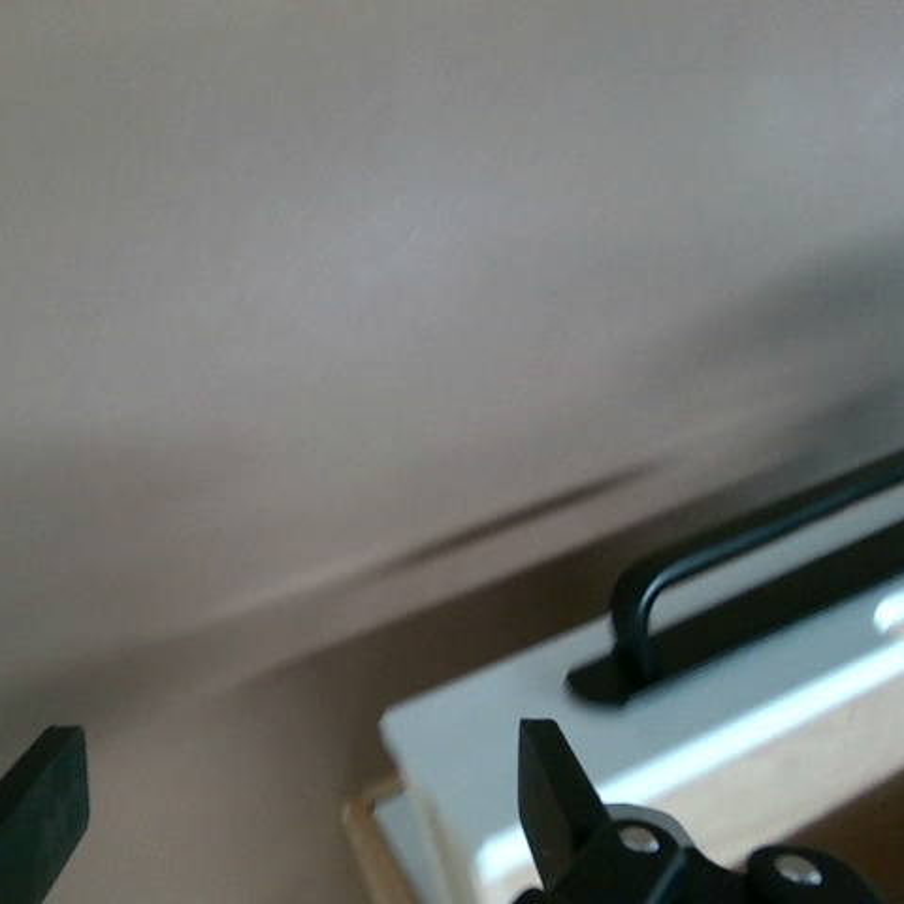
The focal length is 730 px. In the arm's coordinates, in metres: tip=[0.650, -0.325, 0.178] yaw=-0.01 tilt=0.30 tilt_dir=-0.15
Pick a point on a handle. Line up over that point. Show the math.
Handle: pixel (641, 584)
Going straight down, the gripper lands at: (216, 548)
Gap right in the image: about 0.117 m
Gap up in the image: about 0.012 m (measured in the arm's xy plane; from this camera angle, the point appears below the landing spot)
Image right, in the arm's axes = (cos(yaw), sin(yaw)) = (cos(-0.01), sin(-0.01)) = (1.000, -0.010)
Image up, in the arm's axes = (-sin(yaw), cos(yaw)) = (0.010, 1.000)
Move = gap right * image right + gap up * image up = 0.117 * (1.000, -0.010) + 0.012 * (0.010, 1.000) = (0.117, 0.011) m
New position = tip + move = (0.650, -0.325) + (0.117, 0.011) = (0.767, -0.314) m
Distance to move = sqrt(0.117^2 + 0.011^2) = 0.118 m
Lined up already (within 0.02 m)? 0.118 >= 0.02, so no
